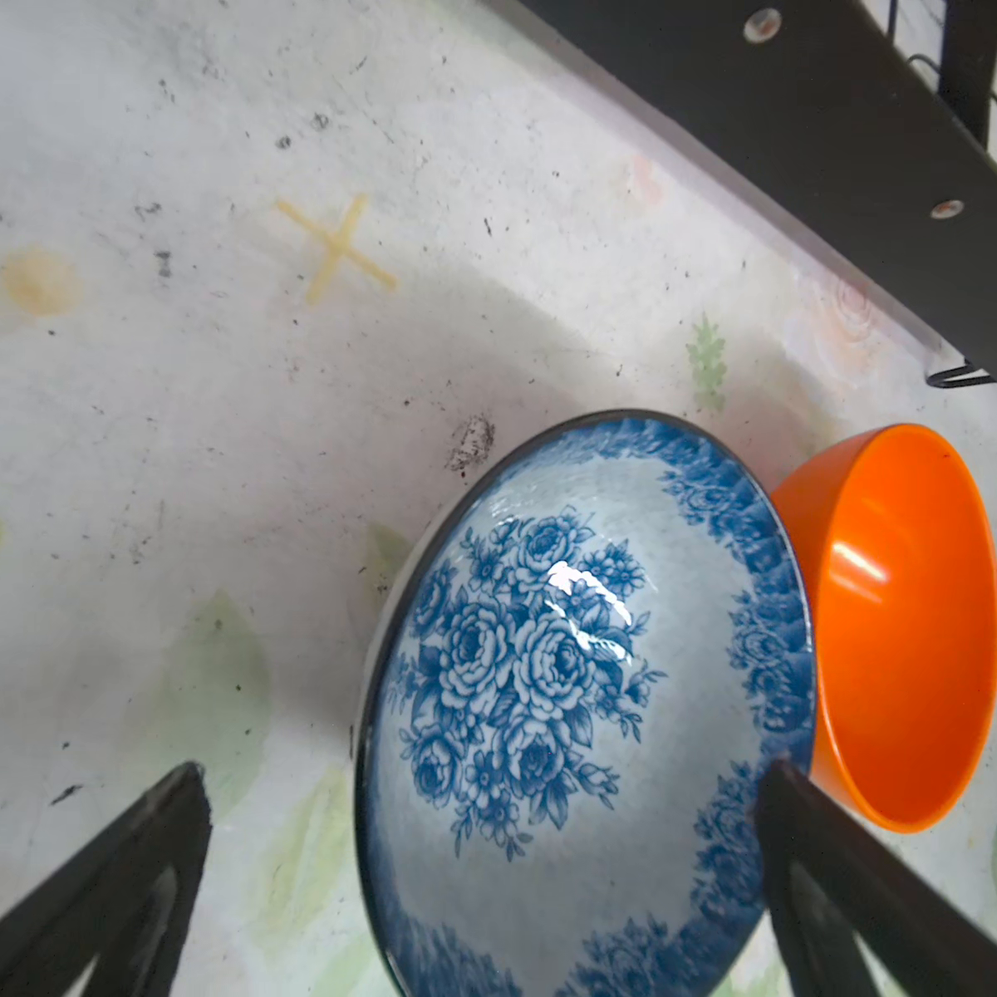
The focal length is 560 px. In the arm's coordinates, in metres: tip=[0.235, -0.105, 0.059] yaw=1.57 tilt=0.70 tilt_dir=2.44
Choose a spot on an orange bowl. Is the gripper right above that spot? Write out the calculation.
Orange bowl: at (915, 622)
Going straight down, the gripper lands at: (412, 726)
Gap right in the image ~ 0.192 m
Gap up in the image ~ 0.007 m
Image right, in the arm's axes = (cos(yaw), sin(yaw)) = (cos(1.57), sin(1.57)) = (0.001, 1.000)
Image up, in the arm's axes = (-sin(yaw), cos(yaw)) = (-1.000, 0.001)
Move = gap right * image right + gap up * image up = 0.192 * (0.001, 1.000) + 0.007 * (-1.000, 0.001) = (-0.007, 0.192) m
New position = tip + move = (0.235, -0.105) + (-0.007, 0.192) = (0.228, 0.087) m
Distance to move = sqrt((-0.007)**2 + 0.192**2) = 0.192 m
Lined up (within 0.02 m)? 0.192 >= 0.02, so no
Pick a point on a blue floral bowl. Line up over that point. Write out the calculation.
Blue floral bowl: at (570, 672)
Going straight down, the gripper lands at: (412, 726)
Gap right in the image ~ 0.050 m
Gap up in the image ~ 0.003 m
Image right, in the arm's axes = (cos(yaw), sin(yaw)) = (cos(1.57), sin(1.57)) = (0.001, 1.000)
Image up, in the arm's axes = (-sin(yaw), cos(yaw)) = (-1.000, 0.001)
Move = gap right * image right + gap up * image up = 0.050 * (0.001, 1.000) + 0.003 * (-1.000, 0.001) = (-0.003, 0.050) m
New position = tip + move = (0.235, -0.105) + (-0.003, 0.050) = (0.232, -0.055) m
Distance to move = sqrt((-0.003)**2 + 0.050**2) = 0.050 m
Lined up before the move (within 0.02 m)? 0.050 >= 0.02, so no
